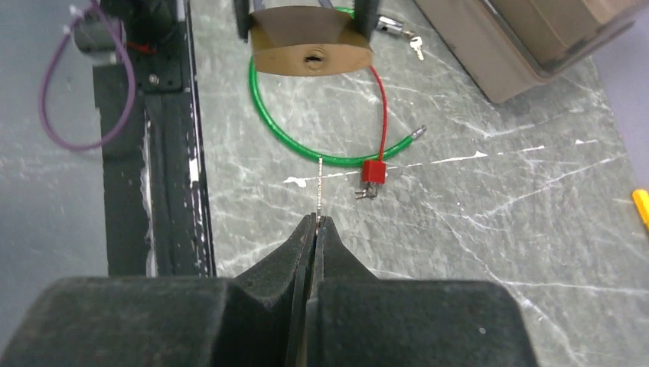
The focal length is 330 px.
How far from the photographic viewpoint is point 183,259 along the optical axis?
427 mm

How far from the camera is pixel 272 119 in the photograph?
0.49 meters

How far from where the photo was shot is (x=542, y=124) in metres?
0.56

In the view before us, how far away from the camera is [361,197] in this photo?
19.05 inches

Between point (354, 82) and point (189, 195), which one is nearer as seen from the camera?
point (189, 195)

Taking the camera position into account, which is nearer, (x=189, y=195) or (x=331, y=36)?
(x=331, y=36)

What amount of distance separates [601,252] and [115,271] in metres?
0.71

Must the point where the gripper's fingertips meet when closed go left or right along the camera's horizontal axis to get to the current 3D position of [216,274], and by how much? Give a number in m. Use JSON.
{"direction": "left", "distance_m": 0.142}

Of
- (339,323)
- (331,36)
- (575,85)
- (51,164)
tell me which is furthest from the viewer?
(575,85)

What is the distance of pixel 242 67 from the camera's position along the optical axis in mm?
499

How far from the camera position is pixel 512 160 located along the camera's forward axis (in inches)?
21.25

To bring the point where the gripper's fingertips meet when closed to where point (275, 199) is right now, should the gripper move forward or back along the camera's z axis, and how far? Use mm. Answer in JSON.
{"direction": "forward", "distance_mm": 315}

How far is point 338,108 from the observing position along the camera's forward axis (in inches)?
20.04

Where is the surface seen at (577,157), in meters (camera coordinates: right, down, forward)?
(0.423, -0.043, 0.563)

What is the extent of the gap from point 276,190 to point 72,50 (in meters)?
0.35

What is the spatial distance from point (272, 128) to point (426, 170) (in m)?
0.24

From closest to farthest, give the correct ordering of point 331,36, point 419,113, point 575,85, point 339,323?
point 339,323
point 331,36
point 419,113
point 575,85

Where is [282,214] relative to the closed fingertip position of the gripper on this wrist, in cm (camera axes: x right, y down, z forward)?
(-6.1, 2.6, 31.2)

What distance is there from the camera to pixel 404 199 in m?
0.49

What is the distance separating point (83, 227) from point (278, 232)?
244 millimetres

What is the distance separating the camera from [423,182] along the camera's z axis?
0.51 m

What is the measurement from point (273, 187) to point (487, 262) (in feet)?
1.10

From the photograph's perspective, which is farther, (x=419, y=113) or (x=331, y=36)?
(x=419, y=113)

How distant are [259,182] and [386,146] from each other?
0.20 m

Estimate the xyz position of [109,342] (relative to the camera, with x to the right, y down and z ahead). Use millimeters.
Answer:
(-20, 15, 30)

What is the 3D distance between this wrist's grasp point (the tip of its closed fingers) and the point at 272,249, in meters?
0.32

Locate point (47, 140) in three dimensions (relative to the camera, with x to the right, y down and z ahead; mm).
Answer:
(-369, -54, 428)
